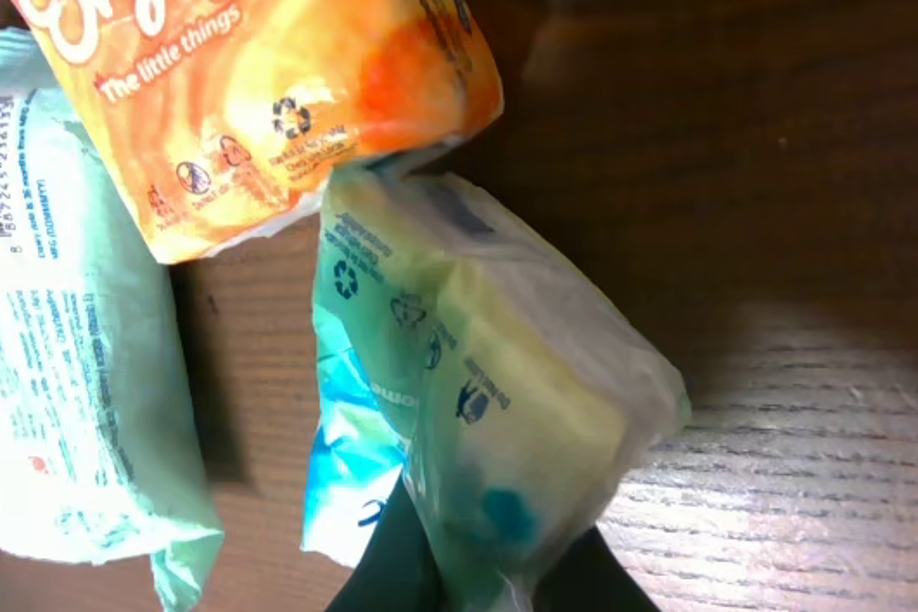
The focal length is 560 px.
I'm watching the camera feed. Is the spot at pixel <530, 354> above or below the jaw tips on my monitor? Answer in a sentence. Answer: The spot at pixel <530, 354> appears above the jaw tips in the picture.
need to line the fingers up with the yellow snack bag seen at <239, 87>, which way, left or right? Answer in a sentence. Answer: In this image, the yellow snack bag sits on the gripper's left.
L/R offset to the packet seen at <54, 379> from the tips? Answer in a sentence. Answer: To be in line with the packet seen at <54, 379>, the fingertips should slide 7.5 cm left.
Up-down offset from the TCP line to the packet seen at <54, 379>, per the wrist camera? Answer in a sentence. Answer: Relative to where the jaws point in the wrist view, the packet seen at <54, 379> is 1.6 cm up.
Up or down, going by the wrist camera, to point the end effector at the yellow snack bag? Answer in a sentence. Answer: Judging by the wrist camera, the tool tip reaches alignment with the yellow snack bag by moving up.
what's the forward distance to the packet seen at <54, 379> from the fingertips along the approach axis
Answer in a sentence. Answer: Along where the gripper points, the separation between its tips and the packet seen at <54, 379> is 1.3 cm.
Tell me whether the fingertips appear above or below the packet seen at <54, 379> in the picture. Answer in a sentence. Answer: In the picture, the fingertips are below the packet seen at <54, 379>.
